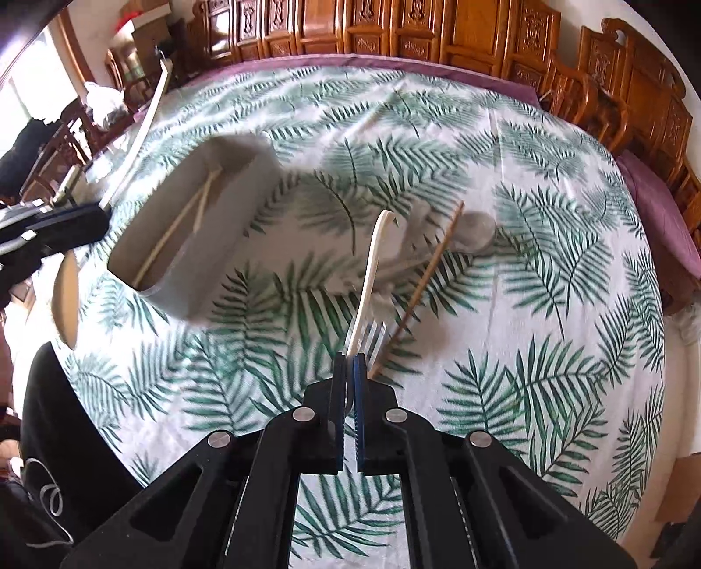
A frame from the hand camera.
The nearer to the camera, of pixel column 304, row 250 and pixel column 228, row 152, is pixel column 304, row 250.
With pixel column 363, row 384 set to zero depth, pixel column 284, row 223 sits at 15.7 cm.
Relative to the camera, pixel column 243, row 167 sits at a depth of 29.9 cm.
Pixel column 504, row 169 sits 27.5 cm from the camera.
The distance between the lens and pixel column 207, row 310 is 22.1 cm.
A straight line from pixel column 207, row 310 to pixel column 228, row 152 would be 20.9 cm long.
Going straight from pixel column 504, row 169 to pixel column 243, row 167 covers 33.2 cm.
The distance from pixel column 363, row 384 to pixel column 284, row 223 is 20.2 cm.
